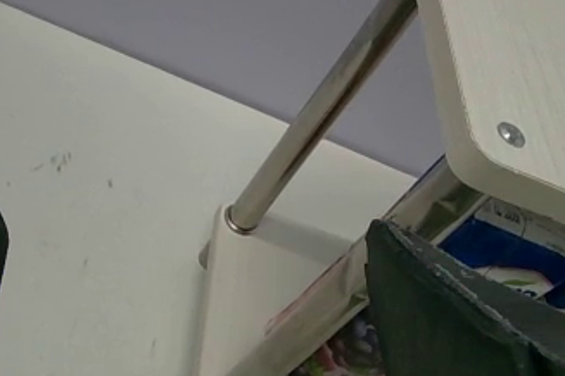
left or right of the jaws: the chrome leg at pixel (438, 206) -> Looks like right.
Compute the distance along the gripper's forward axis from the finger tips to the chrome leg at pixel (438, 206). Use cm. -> 8.2 cm.
